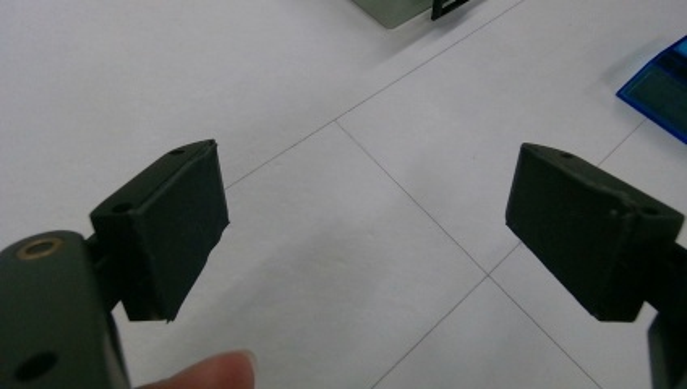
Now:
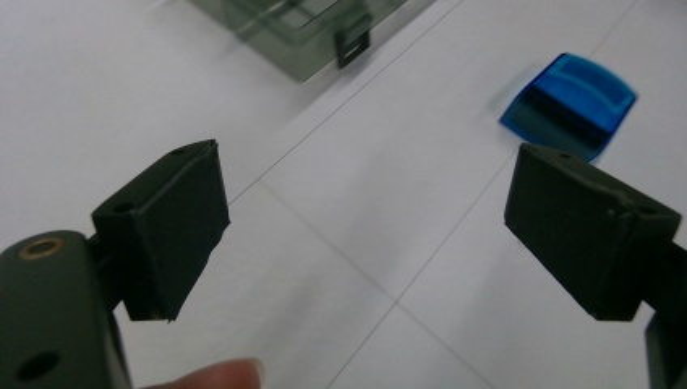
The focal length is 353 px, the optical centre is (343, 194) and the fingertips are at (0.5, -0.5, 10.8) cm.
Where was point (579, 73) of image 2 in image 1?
out of view
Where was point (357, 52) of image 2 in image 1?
[455, 4]
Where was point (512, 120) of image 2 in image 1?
[633, 95]
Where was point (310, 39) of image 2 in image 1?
out of view
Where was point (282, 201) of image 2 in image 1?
[359, 147]
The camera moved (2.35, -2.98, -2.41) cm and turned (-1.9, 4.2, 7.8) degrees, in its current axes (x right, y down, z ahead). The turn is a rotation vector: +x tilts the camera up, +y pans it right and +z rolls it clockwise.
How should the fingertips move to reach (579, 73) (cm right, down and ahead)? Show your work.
In image 1: out of view, so can't triangulate
Estimated depth ≈ 20.0 cm
Right of the camera = (x − centre x) × depth / focal length = (579 − 343) × 20.0 / 353 = 13.4 cm
Down from the camera = (y − centre y) × depth / focal length = (73 − 194) × 20.0 / 353 = -6.9 cm
From the fingertips = (right, down, depth) − fingertips = (13.4, -6.9, 20.0) − (0.5, -0.5, 10.8) = (12.9, -6.4, 9.2) cm
Between the fingers? no
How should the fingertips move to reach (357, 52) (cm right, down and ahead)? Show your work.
In image 1: (455, 4)
Lens distortion: small
With the camera's turn undone = (455, 4) rotated by (1.9, -4.2, -7.8) degrees = (402, -20)
Parallax in y = -20 − 52 = -72 px
Pixels from centre = -20 − 194 = -214 px
Depth = (focal length × move down − pixels from centre × move ahead) / parallax = (353 × (-2.98) − (-214) × (-2.41)) / (-72) = (-1051.94 − 515.74) / (-72) = -1567.68 / (-72) = 21.8 cm
Right of the camera = (x − centre x) × depth / focal length = (357 − 343) × 21.8 / 353 = 0.9 cm
Down from the camera = (y − centre y) × depth / focal length = (52 − 194) × 21.8 / 353 = -8.8 cm
From the fingertips = (right, down, depth) − fingertips = (0.9, -8.8, 21.8) − (0.5, -0.5, 10.8) = (0.4, -8.3, 11.0) cm
Between the fingers? no
